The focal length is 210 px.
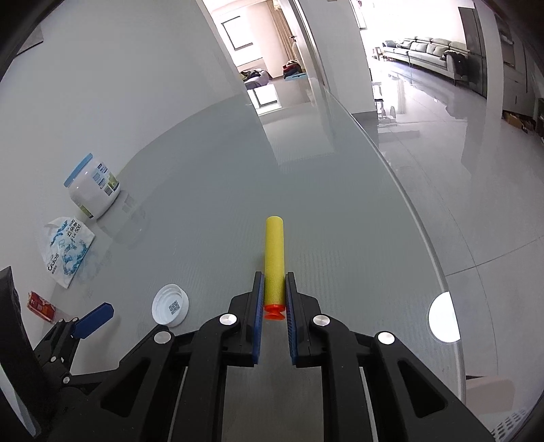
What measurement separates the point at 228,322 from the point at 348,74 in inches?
82.99

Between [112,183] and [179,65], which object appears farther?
[179,65]

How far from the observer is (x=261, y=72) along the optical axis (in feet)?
10.502

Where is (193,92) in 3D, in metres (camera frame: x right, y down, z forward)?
(-0.696, -1.219, 1.436)

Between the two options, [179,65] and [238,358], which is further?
[179,65]

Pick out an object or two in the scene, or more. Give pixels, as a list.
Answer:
- grey glass desk (210,210)

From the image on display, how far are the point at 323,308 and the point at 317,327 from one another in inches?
2.56

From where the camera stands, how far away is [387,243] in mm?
145

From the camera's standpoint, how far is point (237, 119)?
460 mm

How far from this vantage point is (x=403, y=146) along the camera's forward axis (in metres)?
1.319

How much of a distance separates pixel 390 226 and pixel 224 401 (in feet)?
0.608

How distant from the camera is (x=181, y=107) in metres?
1.316

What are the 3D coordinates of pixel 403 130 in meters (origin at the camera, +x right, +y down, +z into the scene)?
(1.173, -0.909, 1.448)

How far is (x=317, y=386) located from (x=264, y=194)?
0.193m

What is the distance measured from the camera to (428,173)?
1.079 m

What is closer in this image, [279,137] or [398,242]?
[398,242]

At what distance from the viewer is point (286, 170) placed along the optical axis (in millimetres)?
247

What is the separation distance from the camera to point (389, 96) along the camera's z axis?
1998 mm
